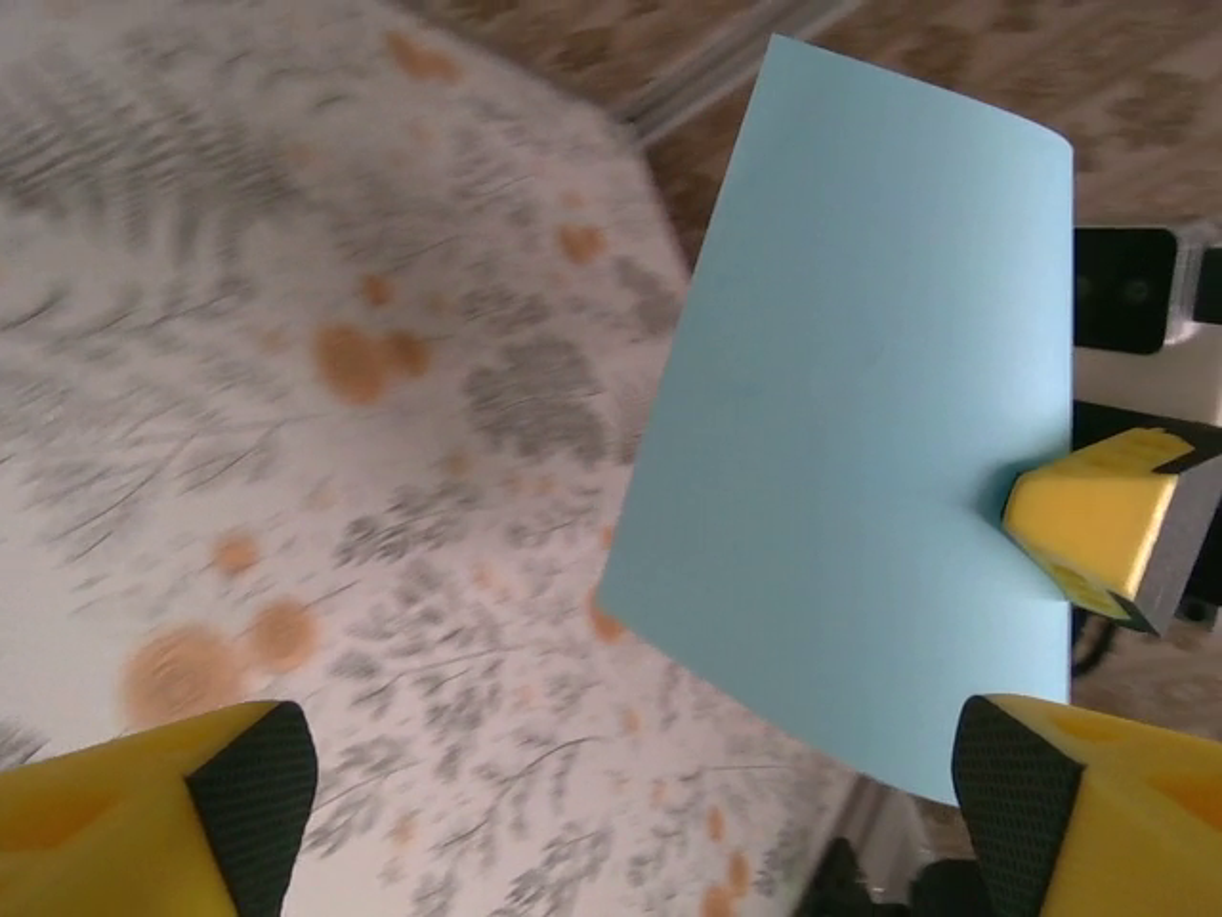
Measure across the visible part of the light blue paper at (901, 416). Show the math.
Real size ≈ 17.3 cm
Endpoints: (802, 737), (997, 110)
Size in pixels = √((997 - 802)² + (737 - 110)²) = 657 px
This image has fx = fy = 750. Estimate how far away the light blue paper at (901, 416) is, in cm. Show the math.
Depth = focal length · real size / size in pixels = 750 · 17.3 / 657 = 19.7 cm
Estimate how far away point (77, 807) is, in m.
0.07
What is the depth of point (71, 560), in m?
0.25
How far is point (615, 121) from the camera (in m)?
0.79
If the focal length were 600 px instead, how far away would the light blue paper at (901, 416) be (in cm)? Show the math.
Depth = focal length · real size / size in pixels = 600 · 17.3 / 657 = 15.8 cm
